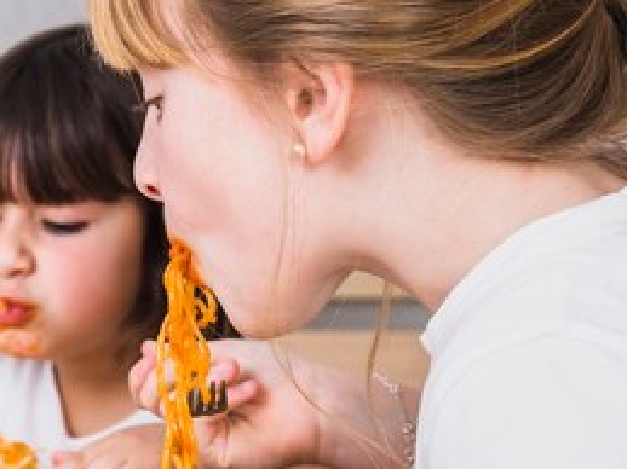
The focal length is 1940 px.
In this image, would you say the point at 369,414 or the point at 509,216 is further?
the point at 369,414

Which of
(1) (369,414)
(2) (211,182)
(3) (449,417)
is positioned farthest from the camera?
(1) (369,414)

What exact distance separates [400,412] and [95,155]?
524mm

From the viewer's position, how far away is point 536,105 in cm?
104

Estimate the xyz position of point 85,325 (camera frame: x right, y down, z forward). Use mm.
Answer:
(-216, 86, 1835)

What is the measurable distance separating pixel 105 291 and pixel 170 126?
75cm

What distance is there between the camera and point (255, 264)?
1096mm

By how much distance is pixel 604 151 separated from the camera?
110 cm

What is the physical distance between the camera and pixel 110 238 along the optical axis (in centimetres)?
184

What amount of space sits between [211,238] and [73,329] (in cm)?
75

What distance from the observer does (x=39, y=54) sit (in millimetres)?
1892

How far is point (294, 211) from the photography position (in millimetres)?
1074

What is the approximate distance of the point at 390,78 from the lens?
102 centimetres

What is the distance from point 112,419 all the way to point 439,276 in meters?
0.96

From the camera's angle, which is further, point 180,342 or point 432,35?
point 180,342

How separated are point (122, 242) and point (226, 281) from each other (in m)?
0.75

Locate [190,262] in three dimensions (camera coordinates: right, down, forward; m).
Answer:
(-0.08, 0.02, 1.25)

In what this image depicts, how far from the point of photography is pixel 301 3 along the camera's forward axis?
101 cm

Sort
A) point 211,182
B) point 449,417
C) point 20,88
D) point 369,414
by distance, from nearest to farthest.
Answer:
point 449,417 → point 211,182 → point 369,414 → point 20,88

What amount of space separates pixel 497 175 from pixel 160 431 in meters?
0.47

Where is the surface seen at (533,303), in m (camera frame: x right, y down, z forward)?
(0.10, 0.03, 0.93)

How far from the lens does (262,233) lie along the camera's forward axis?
3.56 feet

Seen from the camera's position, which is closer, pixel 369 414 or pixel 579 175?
pixel 579 175
